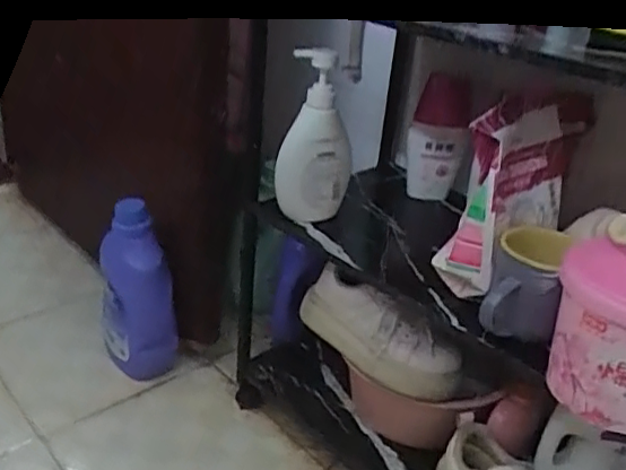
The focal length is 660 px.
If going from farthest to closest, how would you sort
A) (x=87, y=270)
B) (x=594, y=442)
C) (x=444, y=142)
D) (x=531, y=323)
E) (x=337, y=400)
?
(x=87, y=270)
(x=337, y=400)
(x=444, y=142)
(x=594, y=442)
(x=531, y=323)

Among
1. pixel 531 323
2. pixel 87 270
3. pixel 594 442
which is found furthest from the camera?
pixel 87 270

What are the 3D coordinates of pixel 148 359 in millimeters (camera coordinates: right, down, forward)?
(-268, 204, 1073)

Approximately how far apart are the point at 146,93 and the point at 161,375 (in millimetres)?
468

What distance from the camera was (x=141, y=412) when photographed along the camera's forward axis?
1.031 meters

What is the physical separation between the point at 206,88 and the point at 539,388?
0.620 m

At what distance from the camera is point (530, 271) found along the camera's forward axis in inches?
24.80

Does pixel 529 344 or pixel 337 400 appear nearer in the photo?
pixel 529 344

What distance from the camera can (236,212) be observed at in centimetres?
98.2

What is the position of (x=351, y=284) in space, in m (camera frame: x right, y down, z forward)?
(0.052, 0.065, 0.875)

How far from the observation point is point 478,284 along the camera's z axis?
0.708 metres

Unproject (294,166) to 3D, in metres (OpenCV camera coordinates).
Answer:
(-0.023, -0.086, 0.825)

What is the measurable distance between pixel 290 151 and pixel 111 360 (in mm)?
536

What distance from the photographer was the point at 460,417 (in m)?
0.842

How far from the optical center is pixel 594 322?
21.48 inches

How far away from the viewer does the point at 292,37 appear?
0.765 meters

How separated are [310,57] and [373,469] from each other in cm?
56.6

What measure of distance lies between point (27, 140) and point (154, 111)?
0.488 m

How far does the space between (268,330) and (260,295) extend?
0.069 meters

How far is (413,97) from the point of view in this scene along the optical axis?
3.019 ft

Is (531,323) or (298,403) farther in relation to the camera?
(298,403)

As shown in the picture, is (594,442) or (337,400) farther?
(337,400)

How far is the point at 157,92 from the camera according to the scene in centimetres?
107.4
